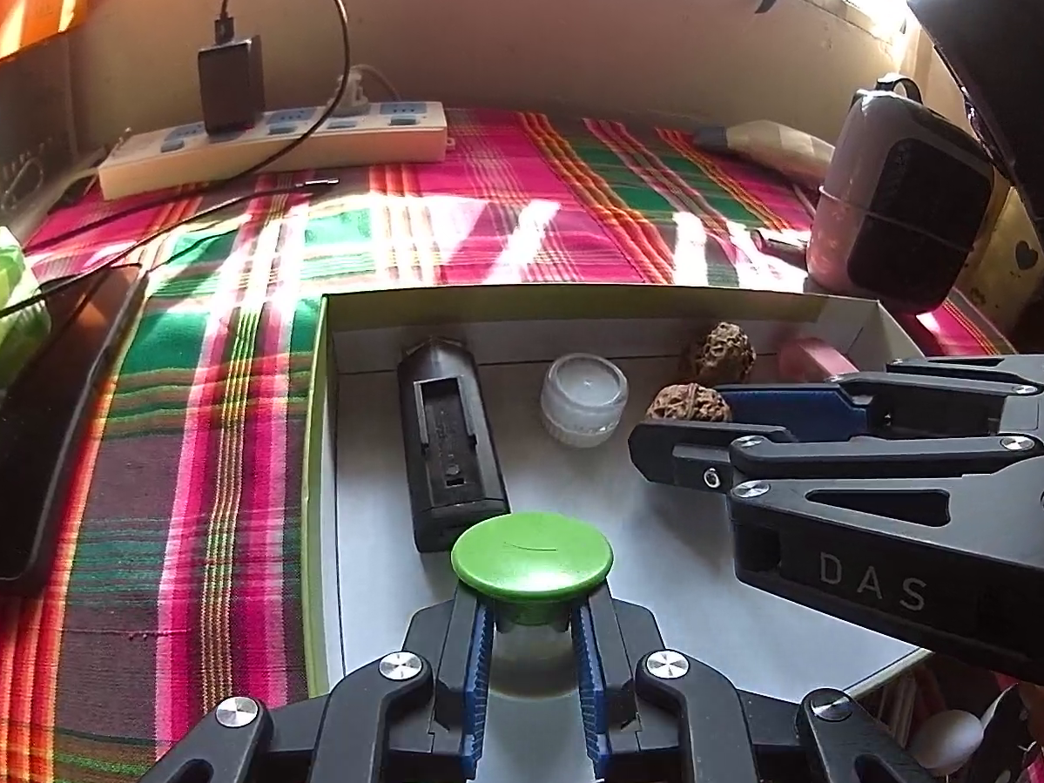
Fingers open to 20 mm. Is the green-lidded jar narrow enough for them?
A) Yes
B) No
B
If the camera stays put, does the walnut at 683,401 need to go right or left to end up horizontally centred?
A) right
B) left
B
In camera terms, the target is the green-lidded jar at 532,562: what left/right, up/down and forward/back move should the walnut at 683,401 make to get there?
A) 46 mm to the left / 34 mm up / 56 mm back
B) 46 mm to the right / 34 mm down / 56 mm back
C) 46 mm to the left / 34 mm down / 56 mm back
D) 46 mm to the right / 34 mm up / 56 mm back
C
